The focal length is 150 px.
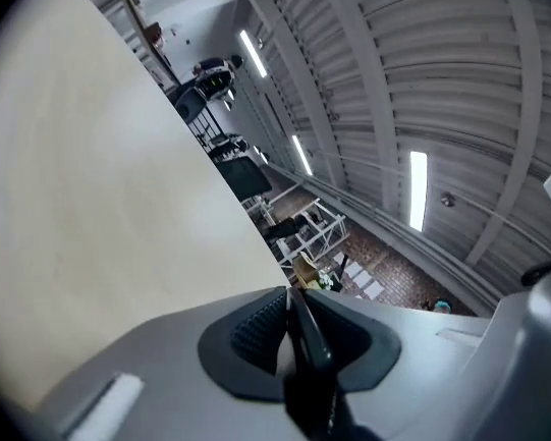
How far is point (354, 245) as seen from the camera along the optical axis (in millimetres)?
2959

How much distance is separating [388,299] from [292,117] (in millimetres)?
5122

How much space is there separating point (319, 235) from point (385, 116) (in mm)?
2281

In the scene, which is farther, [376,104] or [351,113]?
[351,113]

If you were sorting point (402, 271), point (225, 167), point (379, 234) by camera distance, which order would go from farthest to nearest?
point (379, 234), point (402, 271), point (225, 167)

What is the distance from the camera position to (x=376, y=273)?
2.39 m

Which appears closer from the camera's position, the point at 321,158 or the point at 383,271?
the point at 383,271

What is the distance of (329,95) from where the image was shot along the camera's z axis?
233.4 centimetres

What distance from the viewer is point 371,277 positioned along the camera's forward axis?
238.2 cm

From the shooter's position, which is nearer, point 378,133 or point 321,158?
point 378,133

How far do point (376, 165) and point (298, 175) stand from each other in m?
2.90

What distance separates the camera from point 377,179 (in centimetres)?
268.6

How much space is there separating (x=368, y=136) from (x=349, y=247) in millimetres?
2241

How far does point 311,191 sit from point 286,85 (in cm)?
312.2

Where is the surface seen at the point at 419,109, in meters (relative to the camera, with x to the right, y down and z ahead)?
(1.723, -1.362, 1.125)

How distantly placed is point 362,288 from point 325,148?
10.111ft

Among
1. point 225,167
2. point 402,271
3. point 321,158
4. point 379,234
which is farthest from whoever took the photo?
point 321,158

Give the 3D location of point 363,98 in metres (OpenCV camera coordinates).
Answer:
(1.345, -1.945, 1.774)

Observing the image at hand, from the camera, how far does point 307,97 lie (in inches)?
100.19

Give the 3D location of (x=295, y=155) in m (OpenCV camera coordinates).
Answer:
(0.626, -2.090, 4.616)

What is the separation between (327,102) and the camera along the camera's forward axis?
2.52m

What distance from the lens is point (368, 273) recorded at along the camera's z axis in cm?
245.7

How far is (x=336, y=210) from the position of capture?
12.572 feet
